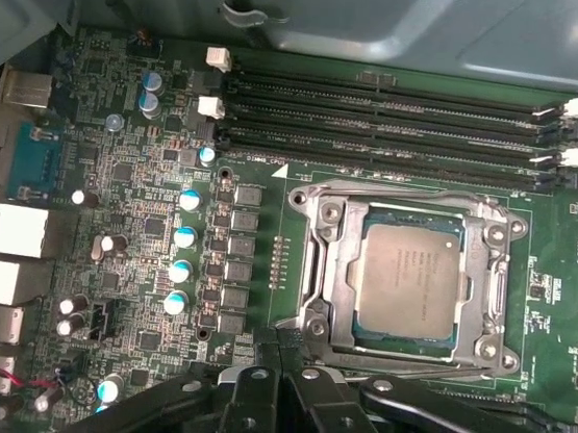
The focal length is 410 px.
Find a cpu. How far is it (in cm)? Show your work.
Pixel: (407, 282)
Edge pixels: (399, 336), (415, 227)
Apparent size = sqrt((415 - 399)^2 + (336 - 227)^2) = 110 px
Actual size ≈ 4.5 cm
Depth = focal length * actual size / apparent size = 410 * 4.5 / 110 = 16.8 cm
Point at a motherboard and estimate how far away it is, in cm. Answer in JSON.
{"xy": [129, 234], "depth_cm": 17.5}
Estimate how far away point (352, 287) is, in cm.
16.9
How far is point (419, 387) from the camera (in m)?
0.107
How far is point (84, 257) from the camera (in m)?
0.173
